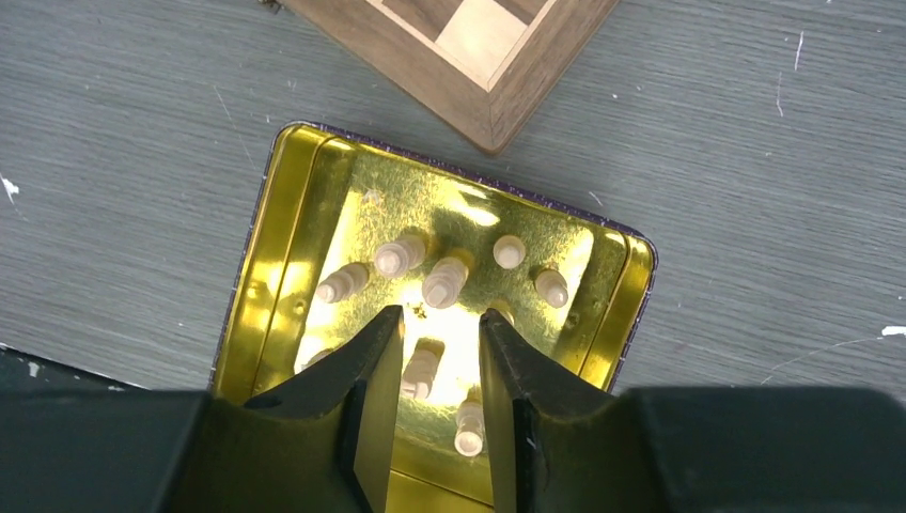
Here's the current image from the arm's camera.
How should I move, left or right, to get my gripper in line with the board at (x=477, y=56)?
A. right
B. left
A.
Would the hand remain short of the gold tin tray at (x=354, y=192) following a 0.071 meters forward move along its axis?
A. Yes
B. No
A.
sideways move needed to align with the gold tin tray at (x=354, y=192)?
A. left 0.046 meters
B. right 0.046 meters
A.
Approach-axis distance from fingertips to the board at (x=477, y=56), please.
A. 0.228 meters
B. 0.124 meters
C. 0.766 meters
D. 0.418 meters
B.
